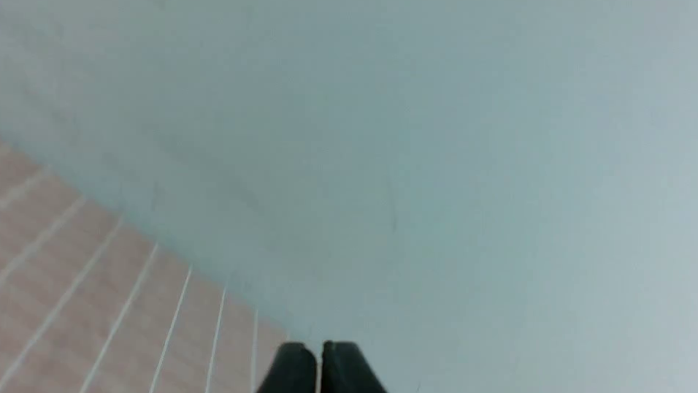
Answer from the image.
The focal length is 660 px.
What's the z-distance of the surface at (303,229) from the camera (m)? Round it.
0.59

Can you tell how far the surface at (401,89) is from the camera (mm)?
533

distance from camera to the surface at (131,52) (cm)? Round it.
53

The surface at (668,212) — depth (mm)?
599

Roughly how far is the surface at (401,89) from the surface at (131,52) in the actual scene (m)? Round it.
0.22

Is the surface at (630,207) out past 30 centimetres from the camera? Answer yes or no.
yes

